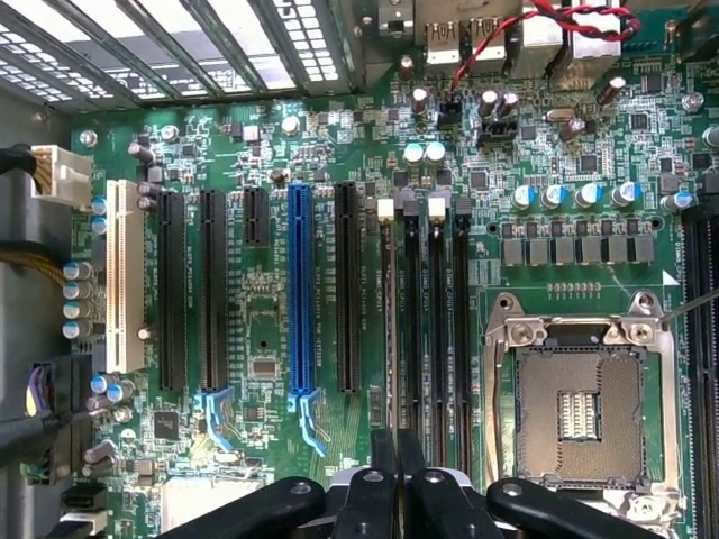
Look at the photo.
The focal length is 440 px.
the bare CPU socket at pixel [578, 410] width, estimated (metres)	0.048
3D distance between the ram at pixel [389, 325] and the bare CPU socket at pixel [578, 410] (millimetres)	86
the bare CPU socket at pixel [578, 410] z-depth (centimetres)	18.4
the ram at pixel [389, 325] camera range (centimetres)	19.1
